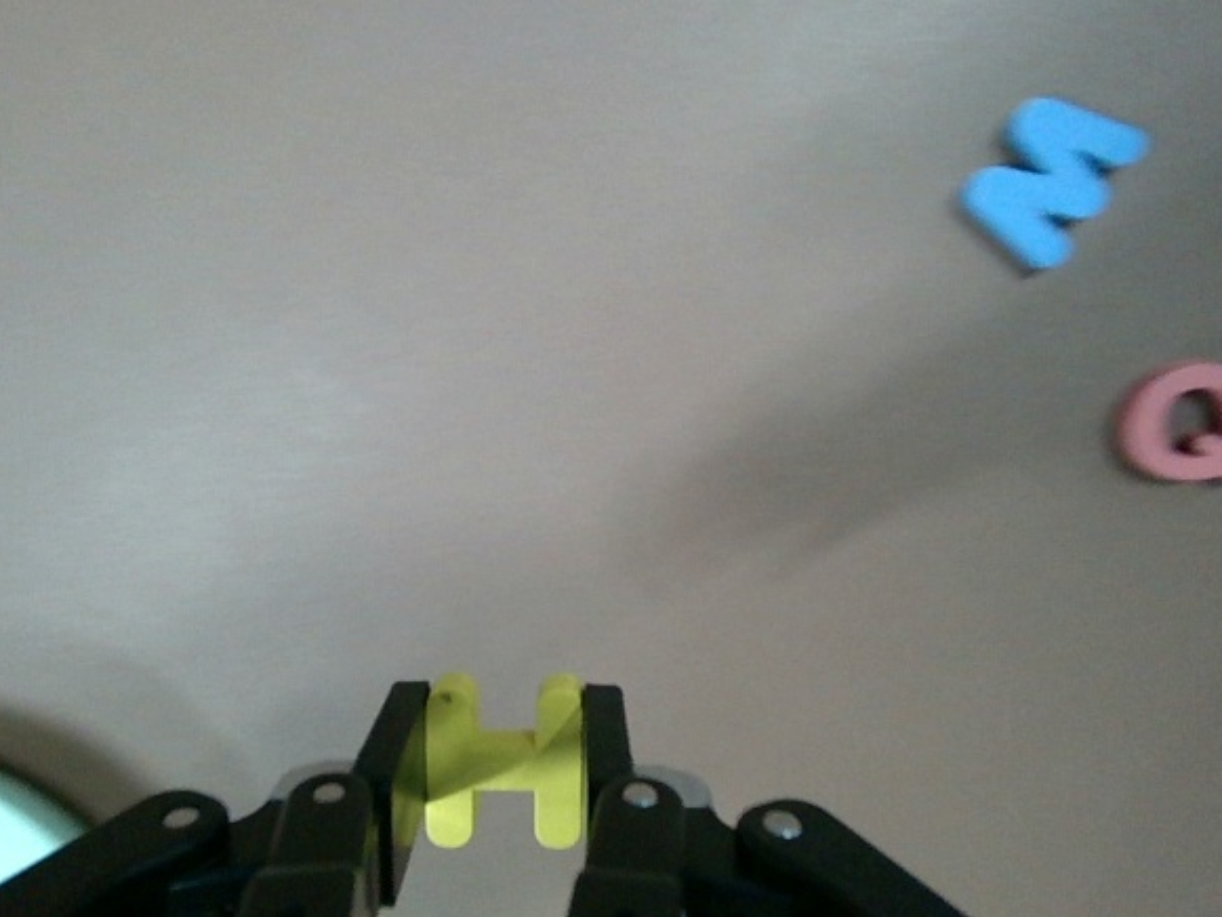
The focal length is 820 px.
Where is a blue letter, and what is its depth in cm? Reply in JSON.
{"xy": [1065, 141], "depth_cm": 20.5}
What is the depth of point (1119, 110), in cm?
20.9
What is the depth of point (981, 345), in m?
0.22
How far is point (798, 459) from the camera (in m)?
0.24
